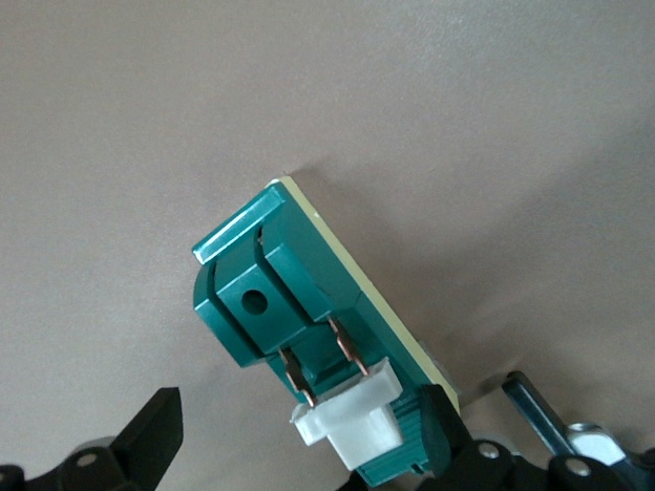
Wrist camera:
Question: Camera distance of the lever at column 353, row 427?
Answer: 13.6 centimetres.

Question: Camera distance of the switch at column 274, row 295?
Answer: 12.8 centimetres.

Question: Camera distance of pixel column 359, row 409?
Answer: 13.4 centimetres.

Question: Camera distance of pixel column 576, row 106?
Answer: 14.1 centimetres.

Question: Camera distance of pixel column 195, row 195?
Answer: 17.7 centimetres.

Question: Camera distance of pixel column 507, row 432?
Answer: 17.6 centimetres.

